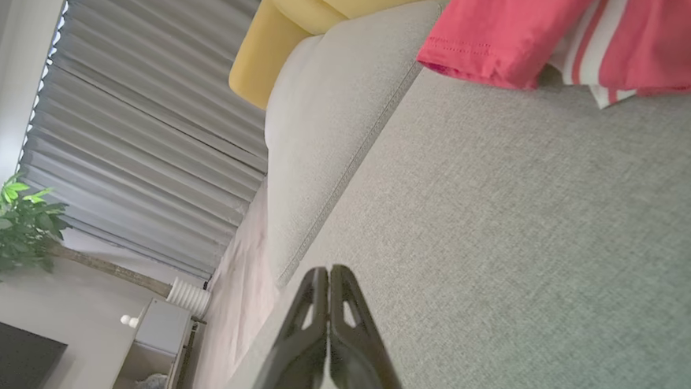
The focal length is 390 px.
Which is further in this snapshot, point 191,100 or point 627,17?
point 191,100

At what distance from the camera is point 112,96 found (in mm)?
3364

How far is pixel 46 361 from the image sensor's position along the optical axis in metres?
2.244

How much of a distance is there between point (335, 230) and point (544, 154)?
0.737 ft

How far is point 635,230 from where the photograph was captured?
0.139 m

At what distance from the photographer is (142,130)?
3.492m

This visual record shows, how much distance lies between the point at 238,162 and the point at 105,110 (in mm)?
1210

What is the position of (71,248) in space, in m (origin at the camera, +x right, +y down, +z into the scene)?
(-2.320, 0.446, 3.112)

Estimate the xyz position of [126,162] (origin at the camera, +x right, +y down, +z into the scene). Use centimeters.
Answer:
(-203.0, -29.8, 355.3)

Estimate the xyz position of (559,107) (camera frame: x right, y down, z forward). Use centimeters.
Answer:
(10.3, -4.2, 19.9)

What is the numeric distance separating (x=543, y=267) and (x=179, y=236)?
413.1 cm

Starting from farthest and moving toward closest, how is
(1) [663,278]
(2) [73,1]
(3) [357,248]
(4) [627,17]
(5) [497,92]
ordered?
(2) [73,1] > (3) [357,248] > (5) [497,92] > (4) [627,17] > (1) [663,278]

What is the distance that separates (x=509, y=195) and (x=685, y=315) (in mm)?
91

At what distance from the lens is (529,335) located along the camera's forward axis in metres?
0.151

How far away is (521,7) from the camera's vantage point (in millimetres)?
203

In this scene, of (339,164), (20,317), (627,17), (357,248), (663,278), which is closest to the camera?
(663,278)

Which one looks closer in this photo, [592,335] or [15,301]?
[592,335]

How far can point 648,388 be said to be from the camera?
11.3 cm

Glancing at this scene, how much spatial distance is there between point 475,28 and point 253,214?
10.799ft

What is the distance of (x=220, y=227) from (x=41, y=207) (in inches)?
59.31

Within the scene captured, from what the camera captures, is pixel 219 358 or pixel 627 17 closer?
pixel 627 17

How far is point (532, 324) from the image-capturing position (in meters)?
0.152

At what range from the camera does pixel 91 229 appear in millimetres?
3694
